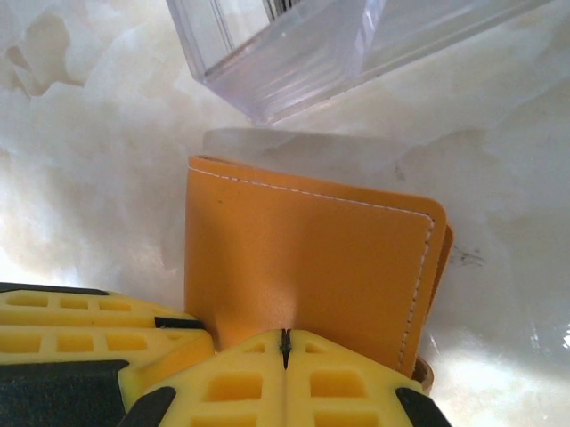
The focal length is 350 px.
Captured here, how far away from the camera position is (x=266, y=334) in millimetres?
86

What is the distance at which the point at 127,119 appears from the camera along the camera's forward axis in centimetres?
12.6

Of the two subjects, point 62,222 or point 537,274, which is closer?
point 537,274

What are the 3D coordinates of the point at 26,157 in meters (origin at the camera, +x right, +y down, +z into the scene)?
(-0.117, -0.027, 0.157)

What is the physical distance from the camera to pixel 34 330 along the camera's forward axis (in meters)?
0.08

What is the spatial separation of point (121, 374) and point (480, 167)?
0.09 meters

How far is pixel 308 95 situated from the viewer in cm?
9.6

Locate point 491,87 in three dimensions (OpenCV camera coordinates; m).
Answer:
(0.047, -0.029, 0.079)

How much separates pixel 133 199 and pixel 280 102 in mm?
73

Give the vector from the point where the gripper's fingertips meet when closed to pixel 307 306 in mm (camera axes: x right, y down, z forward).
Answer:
(5, -11, 1)

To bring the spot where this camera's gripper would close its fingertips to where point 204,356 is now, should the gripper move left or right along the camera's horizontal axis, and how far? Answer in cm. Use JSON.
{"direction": "left", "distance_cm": 2.5}

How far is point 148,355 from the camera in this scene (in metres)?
0.09

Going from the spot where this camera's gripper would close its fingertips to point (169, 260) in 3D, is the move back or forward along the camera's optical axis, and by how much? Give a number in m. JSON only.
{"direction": "forward", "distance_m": 0.042}

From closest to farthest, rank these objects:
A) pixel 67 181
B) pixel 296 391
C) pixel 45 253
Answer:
pixel 296 391
pixel 67 181
pixel 45 253

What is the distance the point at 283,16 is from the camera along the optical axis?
0.05 metres

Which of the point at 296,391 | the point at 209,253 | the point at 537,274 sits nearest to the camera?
the point at 296,391

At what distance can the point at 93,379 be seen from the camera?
0.07 m

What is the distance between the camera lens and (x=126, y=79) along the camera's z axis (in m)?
0.12

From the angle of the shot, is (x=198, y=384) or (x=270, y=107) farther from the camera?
(x=270, y=107)

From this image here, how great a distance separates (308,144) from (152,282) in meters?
0.09

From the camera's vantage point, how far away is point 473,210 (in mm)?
86

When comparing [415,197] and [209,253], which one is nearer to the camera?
[415,197]

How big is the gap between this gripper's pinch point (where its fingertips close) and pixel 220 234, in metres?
0.04

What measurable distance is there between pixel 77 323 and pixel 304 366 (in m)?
0.07

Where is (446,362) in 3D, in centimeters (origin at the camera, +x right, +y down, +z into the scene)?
(4.6, 4.1, 9.9)

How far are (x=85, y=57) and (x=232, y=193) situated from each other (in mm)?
84

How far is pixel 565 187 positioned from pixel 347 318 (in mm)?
58
